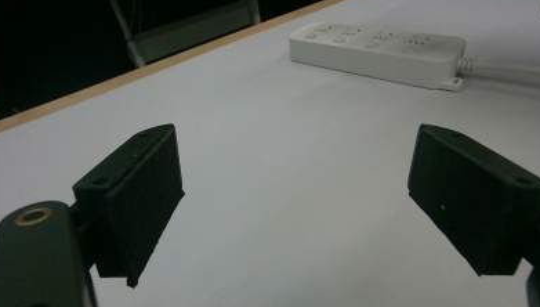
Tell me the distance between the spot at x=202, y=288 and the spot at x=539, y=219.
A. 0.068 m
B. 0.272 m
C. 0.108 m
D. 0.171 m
D

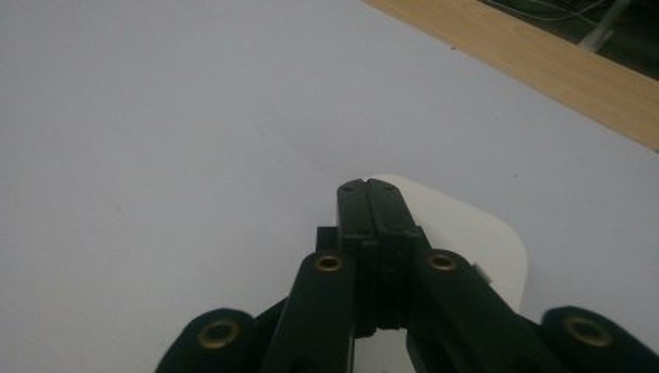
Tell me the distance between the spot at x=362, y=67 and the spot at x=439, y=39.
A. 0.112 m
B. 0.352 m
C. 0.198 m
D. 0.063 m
D

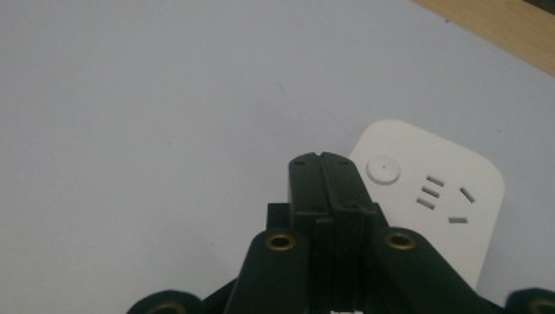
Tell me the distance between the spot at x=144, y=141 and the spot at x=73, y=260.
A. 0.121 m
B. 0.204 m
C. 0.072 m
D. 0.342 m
C

